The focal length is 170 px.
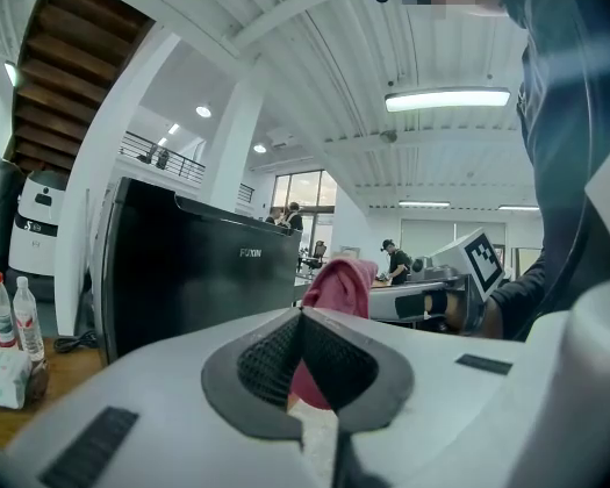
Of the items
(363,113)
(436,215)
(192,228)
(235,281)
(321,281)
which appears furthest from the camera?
(436,215)

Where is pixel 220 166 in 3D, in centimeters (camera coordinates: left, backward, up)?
(60.5, -109.1, 54.1)

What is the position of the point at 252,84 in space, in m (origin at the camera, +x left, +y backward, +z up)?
(0.463, -1.151, 1.416)

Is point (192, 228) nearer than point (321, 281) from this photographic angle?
No

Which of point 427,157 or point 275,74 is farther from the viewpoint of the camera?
point 427,157

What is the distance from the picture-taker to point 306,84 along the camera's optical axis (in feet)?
4.81

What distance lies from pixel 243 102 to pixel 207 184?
755 millimetres

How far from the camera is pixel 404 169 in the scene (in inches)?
116.28

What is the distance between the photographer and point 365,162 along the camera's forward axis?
298.9 cm

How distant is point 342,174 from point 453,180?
242.0 cm

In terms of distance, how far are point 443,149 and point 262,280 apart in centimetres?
320.7

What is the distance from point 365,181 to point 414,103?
2780 millimetres

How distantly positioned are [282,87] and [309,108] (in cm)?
49.1

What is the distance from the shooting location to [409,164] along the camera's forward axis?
9.061 feet

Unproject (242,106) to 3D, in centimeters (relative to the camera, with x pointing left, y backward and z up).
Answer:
(51.3, -112.5, 111.8)

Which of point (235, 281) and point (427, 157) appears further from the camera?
point (427, 157)

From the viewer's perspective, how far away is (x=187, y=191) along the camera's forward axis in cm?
564.4

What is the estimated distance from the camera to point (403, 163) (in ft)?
9.08

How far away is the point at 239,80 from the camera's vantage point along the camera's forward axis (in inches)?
47.52

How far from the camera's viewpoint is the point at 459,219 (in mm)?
4454

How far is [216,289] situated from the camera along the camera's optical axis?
0.874 ft

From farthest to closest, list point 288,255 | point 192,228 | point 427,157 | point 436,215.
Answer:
point 436,215 → point 427,157 → point 288,255 → point 192,228

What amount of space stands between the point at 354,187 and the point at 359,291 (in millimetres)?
4498
